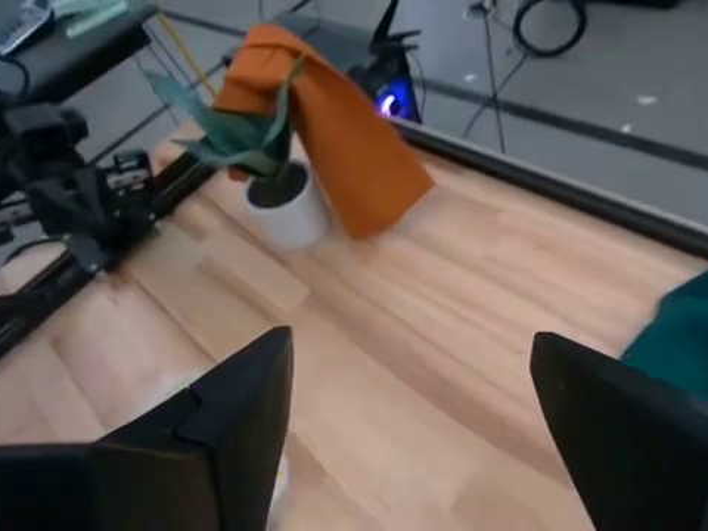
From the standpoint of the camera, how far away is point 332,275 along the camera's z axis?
0.59 m

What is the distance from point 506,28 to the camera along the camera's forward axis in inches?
89.67

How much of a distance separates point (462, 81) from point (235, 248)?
178.1 cm

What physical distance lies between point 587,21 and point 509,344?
2218 mm

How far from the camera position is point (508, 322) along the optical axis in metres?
0.49

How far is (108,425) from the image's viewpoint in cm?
54.8

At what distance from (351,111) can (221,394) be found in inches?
19.21

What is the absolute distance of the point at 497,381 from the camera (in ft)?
1.49

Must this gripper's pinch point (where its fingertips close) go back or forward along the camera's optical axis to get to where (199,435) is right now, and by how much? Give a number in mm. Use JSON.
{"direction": "back", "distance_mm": 47}

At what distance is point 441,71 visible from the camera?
2.21 metres

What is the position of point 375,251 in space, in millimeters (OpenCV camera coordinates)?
(26, -17, 589)

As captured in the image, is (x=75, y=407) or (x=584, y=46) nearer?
(x=75, y=407)

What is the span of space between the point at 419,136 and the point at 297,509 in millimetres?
486

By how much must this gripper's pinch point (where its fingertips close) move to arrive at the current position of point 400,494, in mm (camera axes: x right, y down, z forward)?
(28, 182, 309)

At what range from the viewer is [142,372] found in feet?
1.91

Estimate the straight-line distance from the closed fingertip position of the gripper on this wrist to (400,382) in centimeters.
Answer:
38.5

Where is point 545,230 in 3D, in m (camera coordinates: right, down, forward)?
(0.216, -0.039, 0.539)

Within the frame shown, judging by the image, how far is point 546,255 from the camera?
0.52 metres

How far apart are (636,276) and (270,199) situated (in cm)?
41.8

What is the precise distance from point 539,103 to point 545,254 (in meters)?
1.62

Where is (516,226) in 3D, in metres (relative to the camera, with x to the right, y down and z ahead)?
(0.189, -0.045, 0.552)

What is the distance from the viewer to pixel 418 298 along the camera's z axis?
0.53 m

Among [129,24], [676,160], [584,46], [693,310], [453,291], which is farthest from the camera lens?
[584,46]

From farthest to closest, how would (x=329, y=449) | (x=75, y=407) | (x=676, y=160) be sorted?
(x=676, y=160) > (x=75, y=407) > (x=329, y=449)

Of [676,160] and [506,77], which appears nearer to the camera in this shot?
[676,160]

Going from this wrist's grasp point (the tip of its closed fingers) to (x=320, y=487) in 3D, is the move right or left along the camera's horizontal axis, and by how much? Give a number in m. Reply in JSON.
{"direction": "left", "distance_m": 0.043}

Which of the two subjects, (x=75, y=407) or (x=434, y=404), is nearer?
(x=434, y=404)
